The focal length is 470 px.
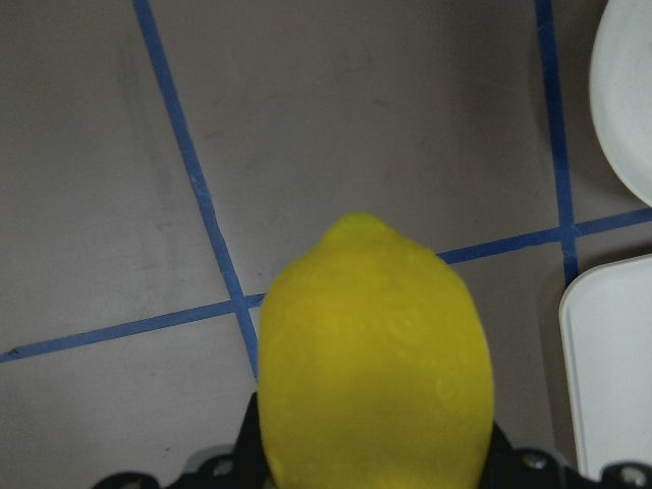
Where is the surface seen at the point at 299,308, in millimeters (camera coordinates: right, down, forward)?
(-7, 16, 121)

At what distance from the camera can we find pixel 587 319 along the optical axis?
0.34 meters

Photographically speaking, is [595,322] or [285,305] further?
[595,322]

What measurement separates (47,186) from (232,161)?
12.8cm

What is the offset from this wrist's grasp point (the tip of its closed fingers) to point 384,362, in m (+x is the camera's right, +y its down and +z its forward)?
(0.002, -0.030, -0.048)

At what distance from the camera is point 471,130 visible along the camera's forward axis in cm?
30.8

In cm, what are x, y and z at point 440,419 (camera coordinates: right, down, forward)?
(2.7, 4.1, 11.2)

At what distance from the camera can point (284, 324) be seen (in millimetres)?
122

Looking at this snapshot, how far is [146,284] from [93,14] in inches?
7.00

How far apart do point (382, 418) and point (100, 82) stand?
0.934 feet

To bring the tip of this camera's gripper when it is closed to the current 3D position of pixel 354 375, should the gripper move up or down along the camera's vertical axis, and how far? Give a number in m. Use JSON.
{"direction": "up", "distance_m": 0.027}

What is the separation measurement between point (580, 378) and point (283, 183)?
10.47 inches

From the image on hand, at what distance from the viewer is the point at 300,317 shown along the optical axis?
119 mm

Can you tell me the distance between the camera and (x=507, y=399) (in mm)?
367

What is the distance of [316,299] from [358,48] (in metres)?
0.22

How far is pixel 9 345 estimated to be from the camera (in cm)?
35.4

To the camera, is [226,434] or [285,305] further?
[226,434]

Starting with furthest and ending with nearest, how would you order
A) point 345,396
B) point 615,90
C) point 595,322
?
point 595,322 > point 615,90 > point 345,396

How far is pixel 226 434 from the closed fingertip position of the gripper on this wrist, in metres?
0.25

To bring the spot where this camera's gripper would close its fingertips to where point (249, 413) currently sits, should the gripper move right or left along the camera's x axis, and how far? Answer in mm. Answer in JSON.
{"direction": "left", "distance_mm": 35}

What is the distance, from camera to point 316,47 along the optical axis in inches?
11.56

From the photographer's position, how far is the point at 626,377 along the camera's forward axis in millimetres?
358

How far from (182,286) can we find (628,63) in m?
0.33

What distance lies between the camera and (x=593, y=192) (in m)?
0.32

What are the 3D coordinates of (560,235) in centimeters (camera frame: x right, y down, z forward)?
(16.1, -0.6, 32.9)

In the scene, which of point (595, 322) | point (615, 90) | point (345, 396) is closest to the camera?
point (345, 396)

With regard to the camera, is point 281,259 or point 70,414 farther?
point 70,414
